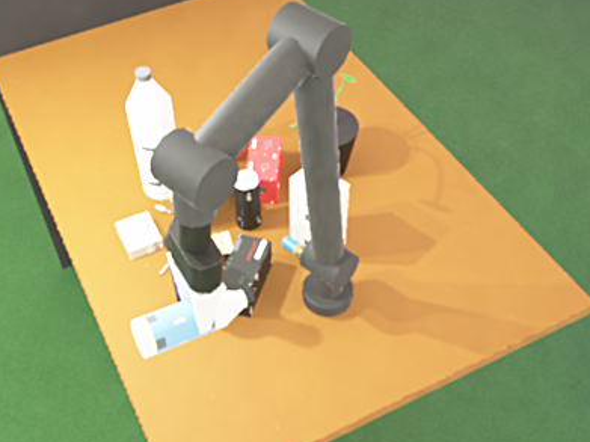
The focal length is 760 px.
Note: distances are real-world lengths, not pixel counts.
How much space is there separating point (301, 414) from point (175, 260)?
43.9cm

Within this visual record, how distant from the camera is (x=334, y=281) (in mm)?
1348

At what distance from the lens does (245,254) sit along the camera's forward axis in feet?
4.75

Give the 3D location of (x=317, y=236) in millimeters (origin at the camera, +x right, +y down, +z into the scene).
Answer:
(38, 25, 1281)

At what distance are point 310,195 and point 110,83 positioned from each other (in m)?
0.91

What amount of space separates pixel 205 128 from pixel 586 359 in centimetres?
189.7

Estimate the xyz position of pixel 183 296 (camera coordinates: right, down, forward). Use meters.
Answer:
(-0.164, 0.111, 1.110)

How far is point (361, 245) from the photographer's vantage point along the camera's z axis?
155.8cm

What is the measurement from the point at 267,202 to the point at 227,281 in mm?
279

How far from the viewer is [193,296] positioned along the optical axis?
1005 mm

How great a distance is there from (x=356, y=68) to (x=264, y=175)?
505 millimetres

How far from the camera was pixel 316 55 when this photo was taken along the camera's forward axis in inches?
36.32

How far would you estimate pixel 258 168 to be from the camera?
5.247 ft

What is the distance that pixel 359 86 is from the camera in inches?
74.36

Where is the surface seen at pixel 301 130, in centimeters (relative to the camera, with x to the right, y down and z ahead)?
(0.8, -12.8, 107.9)

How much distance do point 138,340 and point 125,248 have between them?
19.51 inches

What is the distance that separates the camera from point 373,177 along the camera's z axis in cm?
168.5

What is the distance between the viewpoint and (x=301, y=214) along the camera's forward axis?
1.49 meters
